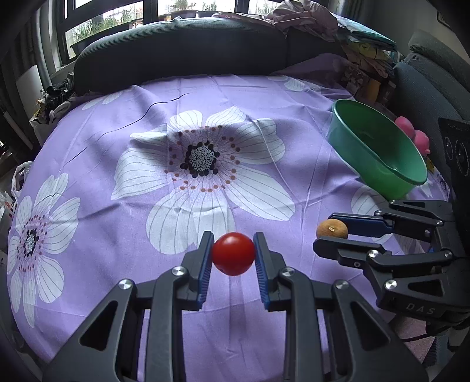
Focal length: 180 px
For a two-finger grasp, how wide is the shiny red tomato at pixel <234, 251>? 2.7 centimeters
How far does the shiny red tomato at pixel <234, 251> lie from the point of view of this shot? 10.0 centimeters
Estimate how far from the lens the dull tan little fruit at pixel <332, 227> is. 12.2 centimeters
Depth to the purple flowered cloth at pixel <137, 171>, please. 18.9 centimeters
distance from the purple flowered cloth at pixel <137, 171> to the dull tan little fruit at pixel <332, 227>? 20.6 centimeters
